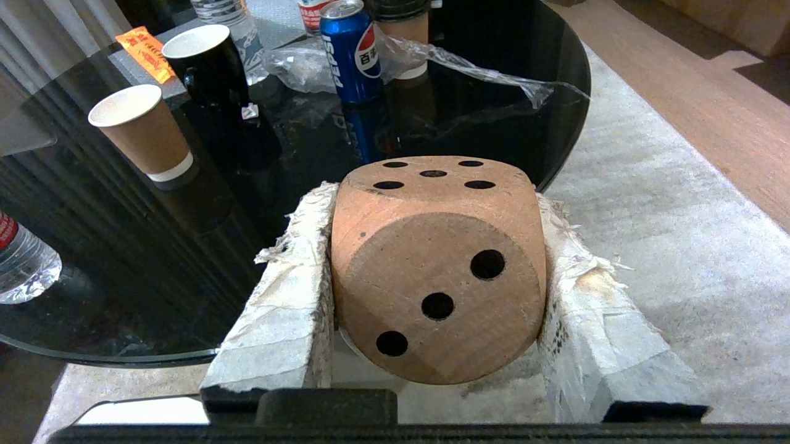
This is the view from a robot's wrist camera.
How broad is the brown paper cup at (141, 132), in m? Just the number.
0.074
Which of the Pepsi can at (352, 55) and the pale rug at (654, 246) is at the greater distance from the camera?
pale rug
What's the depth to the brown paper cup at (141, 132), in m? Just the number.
0.440
